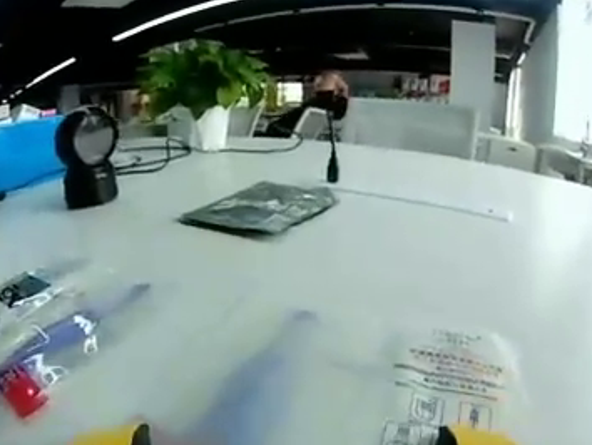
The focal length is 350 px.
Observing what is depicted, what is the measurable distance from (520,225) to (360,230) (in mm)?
212

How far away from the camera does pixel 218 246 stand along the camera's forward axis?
0.29m

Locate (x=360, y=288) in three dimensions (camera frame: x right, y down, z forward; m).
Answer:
(0.042, 0.043, 0.226)

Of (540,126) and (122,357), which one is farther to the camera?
(540,126)

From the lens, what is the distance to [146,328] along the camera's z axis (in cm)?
17.7

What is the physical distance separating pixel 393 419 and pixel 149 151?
3.345ft

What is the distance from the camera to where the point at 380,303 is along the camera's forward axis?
20.8 cm

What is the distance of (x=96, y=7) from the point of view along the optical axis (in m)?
3.37

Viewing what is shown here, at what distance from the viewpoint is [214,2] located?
3915 mm

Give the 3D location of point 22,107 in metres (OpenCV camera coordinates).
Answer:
(-0.591, -0.268, 0.571)

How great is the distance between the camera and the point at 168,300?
20.9 cm

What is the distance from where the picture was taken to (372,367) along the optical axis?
153 millimetres

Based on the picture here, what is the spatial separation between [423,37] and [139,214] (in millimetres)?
5852

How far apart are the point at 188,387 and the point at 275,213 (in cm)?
23.2

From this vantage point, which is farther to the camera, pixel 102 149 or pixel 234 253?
pixel 102 149

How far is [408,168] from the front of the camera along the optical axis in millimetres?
675

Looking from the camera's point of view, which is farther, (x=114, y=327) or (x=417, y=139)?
(x=417, y=139)

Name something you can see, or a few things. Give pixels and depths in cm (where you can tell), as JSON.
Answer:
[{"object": "dark sheet packet", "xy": [258, 206], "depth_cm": 37.9}, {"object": "blue box", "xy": [12, 151]}, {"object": "potted plant", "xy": [201, 92], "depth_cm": 84.5}, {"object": "small microphone stand", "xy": [333, 159], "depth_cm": 50.5}]
